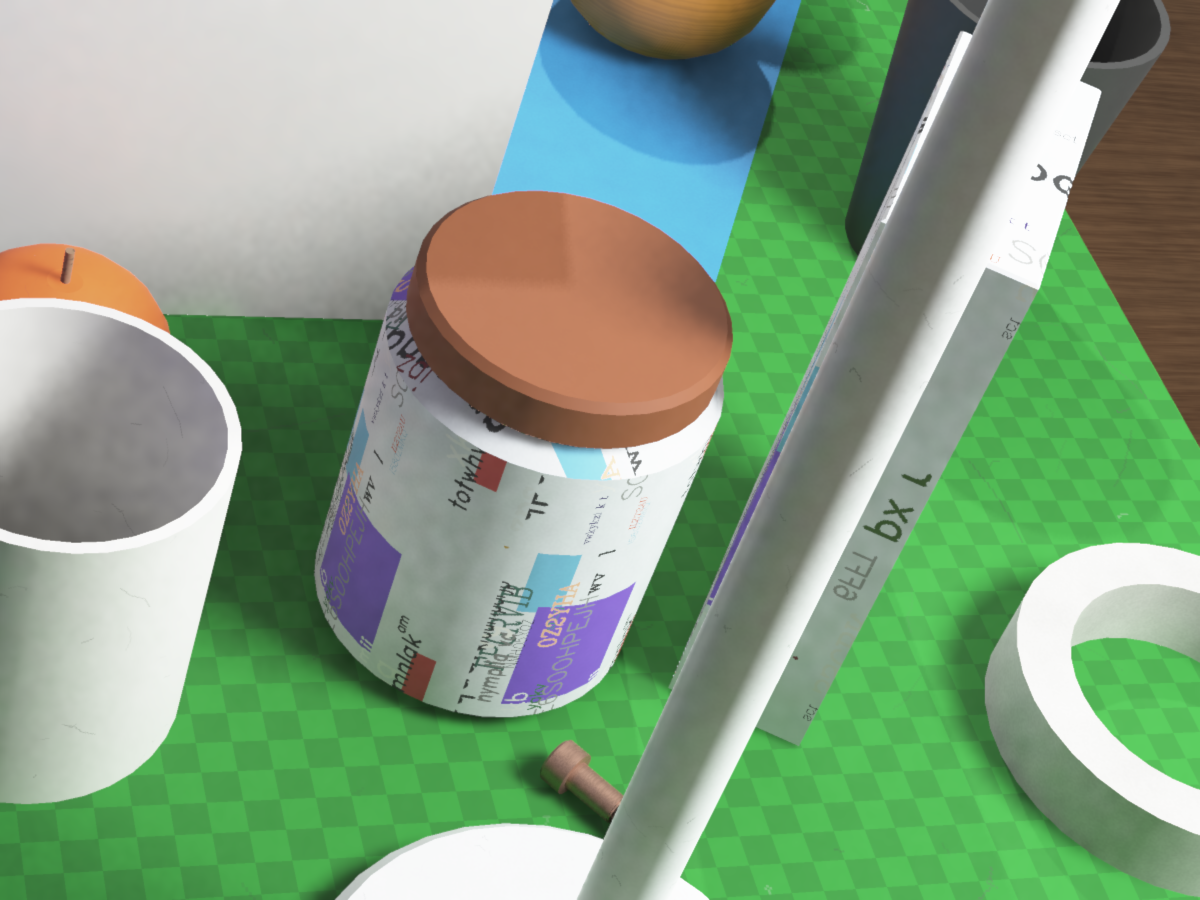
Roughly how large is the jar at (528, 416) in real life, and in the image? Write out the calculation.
Actual size ≈ 13.3 cm
Edges: (410, 695), (618, 208)
Apparent size = sqrt((618 - 410)^2 + (695 - 208)^2) = 530 px
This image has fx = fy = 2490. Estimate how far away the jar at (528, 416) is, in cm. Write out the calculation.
Distance = focal length * actual size / apparent size = 2490 * 13.3 / 530 = 62.5 cm
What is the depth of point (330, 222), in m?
0.705
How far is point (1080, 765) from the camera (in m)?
0.655
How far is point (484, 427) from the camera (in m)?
0.573
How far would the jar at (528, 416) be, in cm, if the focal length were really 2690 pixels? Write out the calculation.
Distance = focal length * actual size / apparent size = 2690 * 13.3 / 530 = 67.5 cm
